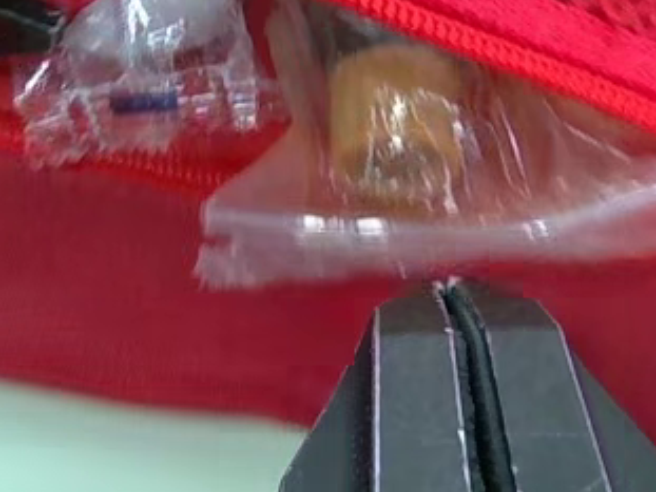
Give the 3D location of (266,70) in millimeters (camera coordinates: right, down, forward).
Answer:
(-8, -23, 110)

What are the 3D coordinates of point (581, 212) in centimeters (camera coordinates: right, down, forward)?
(2.9, -0.4, 9.5)

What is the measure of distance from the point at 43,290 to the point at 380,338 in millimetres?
61

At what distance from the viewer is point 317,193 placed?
4.16 inches

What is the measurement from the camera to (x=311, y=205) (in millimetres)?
106

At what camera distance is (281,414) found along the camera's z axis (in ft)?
0.352

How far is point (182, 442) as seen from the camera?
0.108 metres

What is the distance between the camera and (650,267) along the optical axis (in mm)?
101

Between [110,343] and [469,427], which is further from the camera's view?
[110,343]

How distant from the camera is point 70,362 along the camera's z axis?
11.3 cm

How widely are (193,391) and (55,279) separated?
26mm

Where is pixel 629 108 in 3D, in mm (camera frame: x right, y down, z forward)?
(33, -15, 90)

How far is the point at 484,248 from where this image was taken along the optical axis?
10.0 cm

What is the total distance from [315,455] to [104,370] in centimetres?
5.7

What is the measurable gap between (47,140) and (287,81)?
34 mm

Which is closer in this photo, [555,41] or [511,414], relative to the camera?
[511,414]

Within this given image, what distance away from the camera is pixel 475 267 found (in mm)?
101

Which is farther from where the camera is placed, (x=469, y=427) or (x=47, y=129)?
(x=47, y=129)

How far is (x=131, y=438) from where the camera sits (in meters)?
0.109

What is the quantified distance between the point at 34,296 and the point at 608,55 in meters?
0.082
